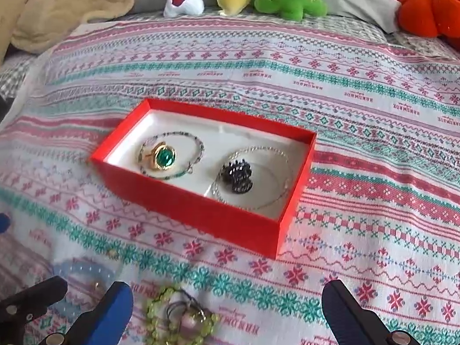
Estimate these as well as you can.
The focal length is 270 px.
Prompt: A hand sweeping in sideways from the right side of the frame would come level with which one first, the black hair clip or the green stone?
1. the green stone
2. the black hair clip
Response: 2

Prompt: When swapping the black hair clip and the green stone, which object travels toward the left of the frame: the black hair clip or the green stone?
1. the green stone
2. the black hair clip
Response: 2

